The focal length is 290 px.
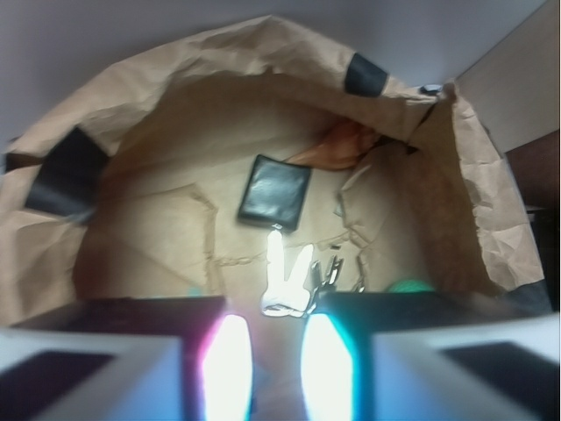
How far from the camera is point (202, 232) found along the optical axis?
0.681 ft

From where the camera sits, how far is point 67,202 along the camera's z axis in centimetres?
10.8

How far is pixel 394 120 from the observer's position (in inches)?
6.23

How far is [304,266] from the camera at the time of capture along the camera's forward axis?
0.215 m

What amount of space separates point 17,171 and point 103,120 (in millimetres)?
39

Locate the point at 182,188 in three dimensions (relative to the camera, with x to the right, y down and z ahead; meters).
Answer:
(-0.060, -0.019, 0.207)

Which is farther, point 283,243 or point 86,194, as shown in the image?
point 283,243

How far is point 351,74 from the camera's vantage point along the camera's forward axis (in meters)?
0.130

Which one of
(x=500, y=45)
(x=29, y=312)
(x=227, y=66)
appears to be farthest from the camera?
(x=500, y=45)

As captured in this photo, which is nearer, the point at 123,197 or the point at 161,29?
the point at 161,29

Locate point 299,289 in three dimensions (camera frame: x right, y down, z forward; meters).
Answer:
(0.024, 0.055, 0.211)

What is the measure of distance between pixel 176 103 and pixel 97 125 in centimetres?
6.0

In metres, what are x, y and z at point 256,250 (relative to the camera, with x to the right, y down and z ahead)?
(-0.007, 0.026, 0.211)

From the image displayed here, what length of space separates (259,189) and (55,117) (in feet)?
0.394

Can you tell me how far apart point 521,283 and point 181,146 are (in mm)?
212

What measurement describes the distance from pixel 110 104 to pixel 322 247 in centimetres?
16.4

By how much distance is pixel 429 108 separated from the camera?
0.130 metres

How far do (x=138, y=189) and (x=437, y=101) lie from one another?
187 mm

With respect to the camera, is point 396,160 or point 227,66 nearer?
point 227,66

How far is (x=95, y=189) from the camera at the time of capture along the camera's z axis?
120mm

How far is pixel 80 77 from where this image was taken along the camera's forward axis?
13.5cm

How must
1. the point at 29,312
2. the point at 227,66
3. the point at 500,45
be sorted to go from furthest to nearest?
the point at 500,45 → the point at 227,66 → the point at 29,312

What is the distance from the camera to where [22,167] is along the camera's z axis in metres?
0.104
